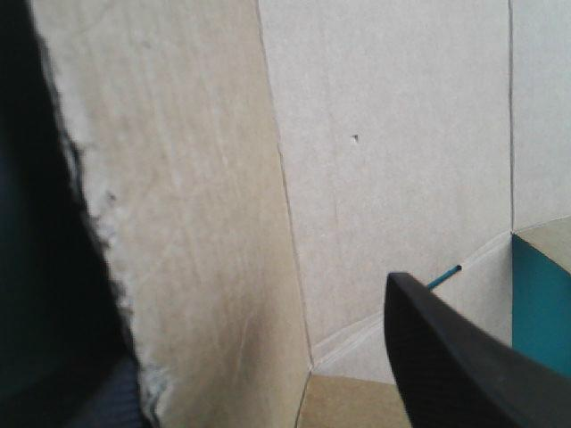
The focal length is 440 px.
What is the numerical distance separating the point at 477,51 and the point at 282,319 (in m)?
0.184

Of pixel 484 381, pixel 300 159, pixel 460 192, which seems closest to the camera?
pixel 484 381

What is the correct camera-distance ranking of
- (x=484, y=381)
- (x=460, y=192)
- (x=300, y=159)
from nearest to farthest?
(x=484, y=381), (x=300, y=159), (x=460, y=192)

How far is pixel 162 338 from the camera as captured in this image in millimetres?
95

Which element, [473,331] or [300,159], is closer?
[473,331]

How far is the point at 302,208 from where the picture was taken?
0.598 feet

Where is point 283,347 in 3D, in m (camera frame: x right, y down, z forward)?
(0.000, 0.058, 0.164)

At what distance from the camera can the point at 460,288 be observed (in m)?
0.263

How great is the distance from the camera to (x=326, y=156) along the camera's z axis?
0.615ft

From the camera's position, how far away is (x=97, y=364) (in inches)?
3.09

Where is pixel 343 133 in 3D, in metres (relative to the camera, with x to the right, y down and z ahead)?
(0.027, -0.026, 0.191)

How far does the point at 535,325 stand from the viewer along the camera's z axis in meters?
0.296

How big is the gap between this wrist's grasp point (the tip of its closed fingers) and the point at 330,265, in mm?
79

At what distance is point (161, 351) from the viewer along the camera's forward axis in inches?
3.69

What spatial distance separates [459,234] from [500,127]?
2.82 inches

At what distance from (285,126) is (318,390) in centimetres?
10.9

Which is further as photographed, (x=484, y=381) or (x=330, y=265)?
(x=330, y=265)

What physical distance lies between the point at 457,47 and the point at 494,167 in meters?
0.080

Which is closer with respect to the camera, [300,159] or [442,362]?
[442,362]

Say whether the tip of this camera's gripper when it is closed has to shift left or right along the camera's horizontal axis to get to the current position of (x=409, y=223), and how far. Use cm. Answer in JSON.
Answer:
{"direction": "right", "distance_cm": 6.4}

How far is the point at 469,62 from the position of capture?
24.2 cm

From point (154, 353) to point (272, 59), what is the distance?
4.48 inches

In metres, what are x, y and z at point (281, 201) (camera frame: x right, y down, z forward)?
(0.000, 0.004, 0.172)

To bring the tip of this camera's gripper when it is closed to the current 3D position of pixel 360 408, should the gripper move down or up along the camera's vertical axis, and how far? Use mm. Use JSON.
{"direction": "down", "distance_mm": 53}

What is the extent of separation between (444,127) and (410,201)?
4.5 centimetres

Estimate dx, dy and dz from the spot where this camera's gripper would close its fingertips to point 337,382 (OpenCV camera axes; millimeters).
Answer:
(22, 49, 66)

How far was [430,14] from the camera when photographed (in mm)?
217
